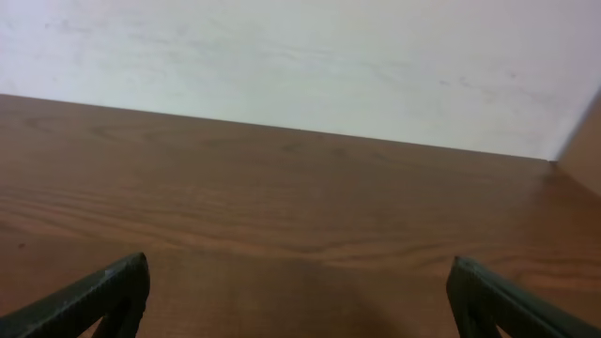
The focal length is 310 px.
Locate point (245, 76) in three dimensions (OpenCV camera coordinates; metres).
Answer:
(-0.096, -0.168, 0.560)

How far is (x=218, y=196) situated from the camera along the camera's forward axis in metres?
0.401

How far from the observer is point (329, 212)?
39.8cm

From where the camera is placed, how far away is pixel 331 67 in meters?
0.543

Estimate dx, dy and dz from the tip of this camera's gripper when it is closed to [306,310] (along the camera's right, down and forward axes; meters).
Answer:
(0.008, 0.094, 0.179)

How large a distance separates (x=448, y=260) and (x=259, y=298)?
0.221m

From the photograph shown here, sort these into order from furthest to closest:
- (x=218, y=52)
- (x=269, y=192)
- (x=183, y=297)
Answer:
(x=218, y=52), (x=269, y=192), (x=183, y=297)

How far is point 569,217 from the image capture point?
0.455m

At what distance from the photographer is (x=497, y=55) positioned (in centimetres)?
52.3

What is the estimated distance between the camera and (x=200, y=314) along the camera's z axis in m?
0.259

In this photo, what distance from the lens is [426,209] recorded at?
0.430 m

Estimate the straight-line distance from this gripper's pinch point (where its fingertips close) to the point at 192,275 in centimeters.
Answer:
23.1

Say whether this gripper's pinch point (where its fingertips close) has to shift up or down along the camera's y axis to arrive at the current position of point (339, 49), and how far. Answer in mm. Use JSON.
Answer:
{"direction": "up", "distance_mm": 241}

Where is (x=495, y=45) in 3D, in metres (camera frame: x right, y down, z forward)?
(0.337, -0.208, 0.514)

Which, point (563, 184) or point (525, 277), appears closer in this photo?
point (525, 277)

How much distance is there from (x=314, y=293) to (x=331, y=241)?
0.248 feet

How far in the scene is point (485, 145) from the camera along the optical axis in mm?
608

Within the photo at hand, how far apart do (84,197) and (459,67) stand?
0.610 m

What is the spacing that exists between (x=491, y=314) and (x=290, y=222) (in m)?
0.307

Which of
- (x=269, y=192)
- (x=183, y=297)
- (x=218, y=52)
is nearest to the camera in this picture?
(x=183, y=297)

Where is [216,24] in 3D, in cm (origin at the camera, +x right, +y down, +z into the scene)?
(-13.9, -24.4, 51.8)

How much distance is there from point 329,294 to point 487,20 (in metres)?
0.504

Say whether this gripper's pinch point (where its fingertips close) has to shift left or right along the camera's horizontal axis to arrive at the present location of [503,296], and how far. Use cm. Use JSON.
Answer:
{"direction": "right", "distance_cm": 4.9}

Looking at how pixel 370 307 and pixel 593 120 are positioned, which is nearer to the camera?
pixel 370 307

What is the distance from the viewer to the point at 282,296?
28.3 cm

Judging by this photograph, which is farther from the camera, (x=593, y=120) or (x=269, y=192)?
(x=593, y=120)

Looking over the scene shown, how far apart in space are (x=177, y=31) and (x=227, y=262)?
421 millimetres
